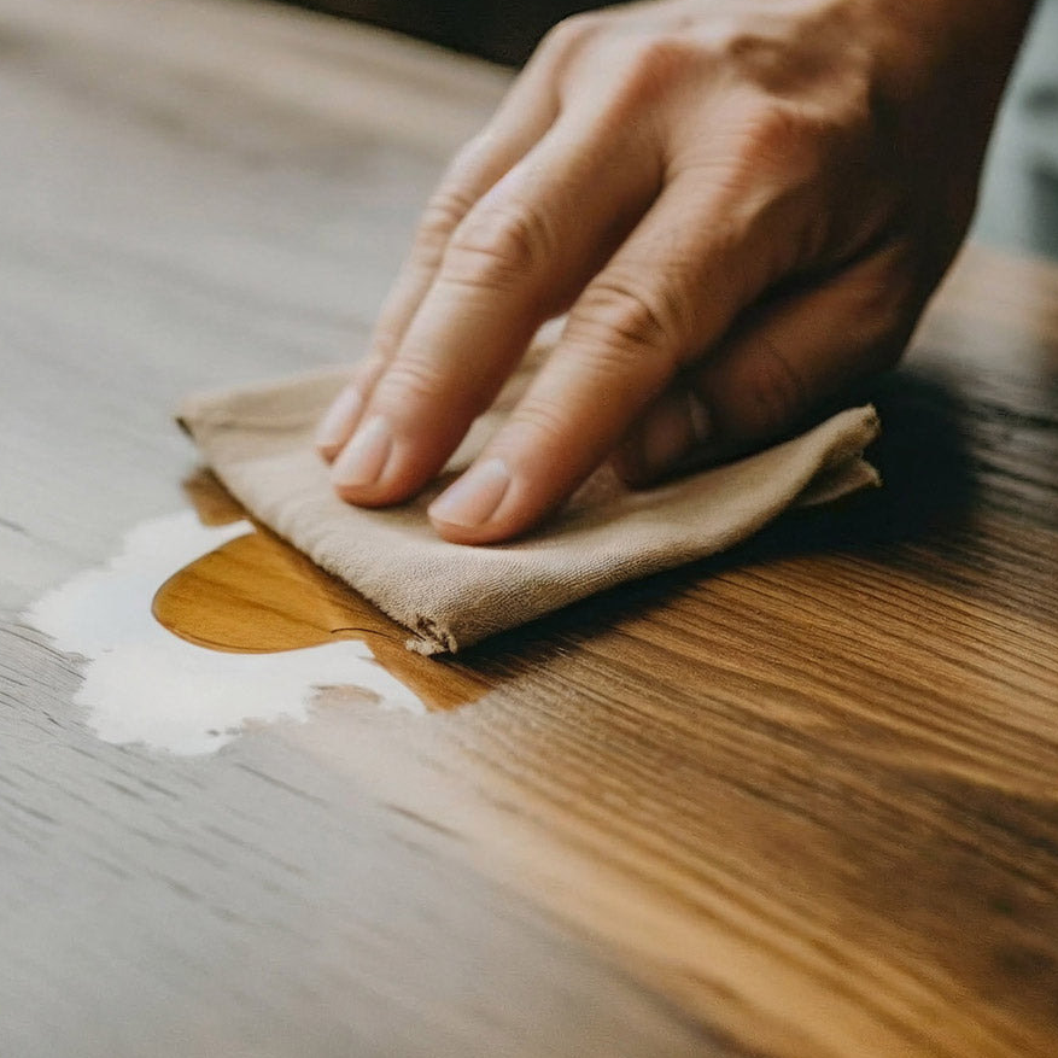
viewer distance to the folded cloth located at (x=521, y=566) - 31.3cm
